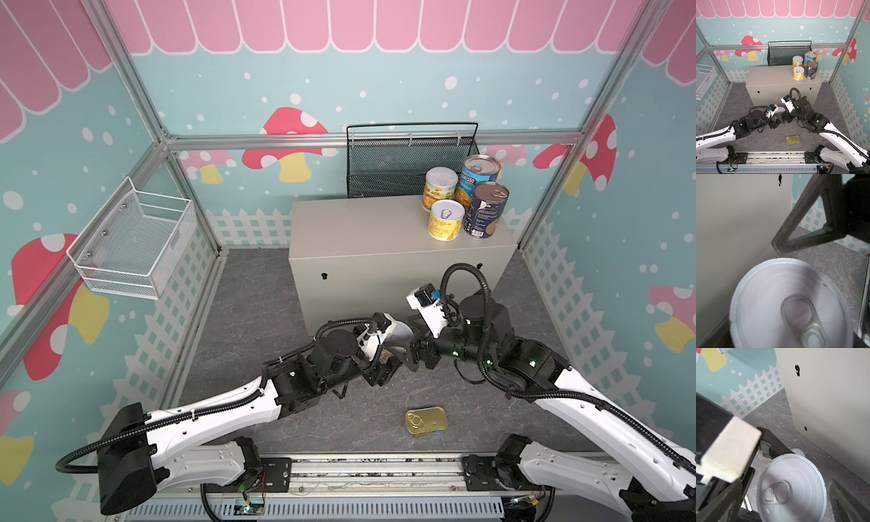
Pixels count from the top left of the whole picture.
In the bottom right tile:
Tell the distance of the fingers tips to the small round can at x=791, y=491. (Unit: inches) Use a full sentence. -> Measured from the fingertips, the small round can at x=791, y=491 is 0.4 in away.
